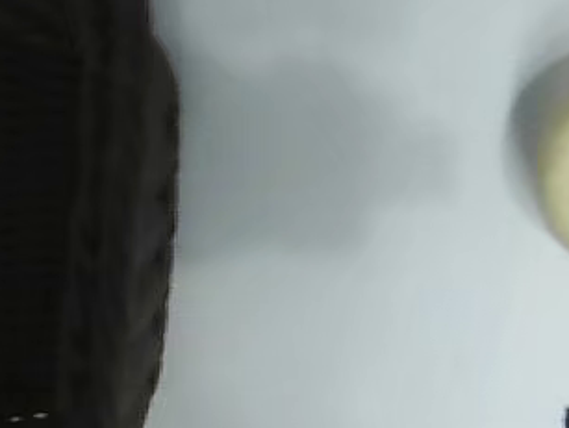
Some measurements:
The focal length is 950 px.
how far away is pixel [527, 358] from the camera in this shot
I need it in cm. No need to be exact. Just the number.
30

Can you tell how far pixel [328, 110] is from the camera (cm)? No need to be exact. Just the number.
31

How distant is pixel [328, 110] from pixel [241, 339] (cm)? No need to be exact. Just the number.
8

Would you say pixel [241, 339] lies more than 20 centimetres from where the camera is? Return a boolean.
true

